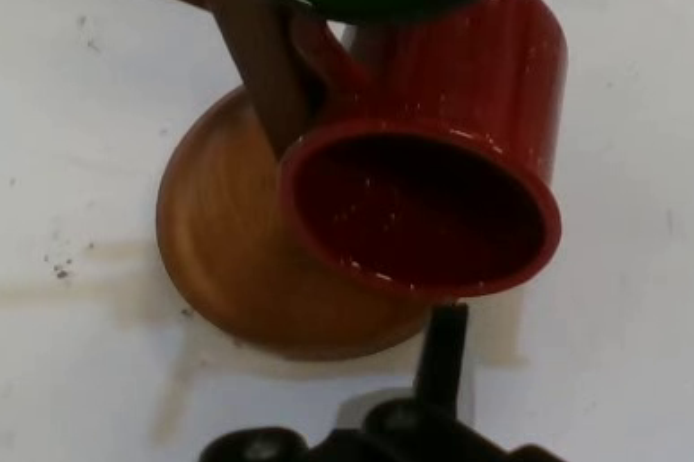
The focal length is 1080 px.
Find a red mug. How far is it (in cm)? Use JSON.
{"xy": [415, 183], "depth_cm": 43.2}
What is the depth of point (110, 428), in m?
0.431
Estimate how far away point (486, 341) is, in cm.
43.9
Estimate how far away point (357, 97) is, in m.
0.357
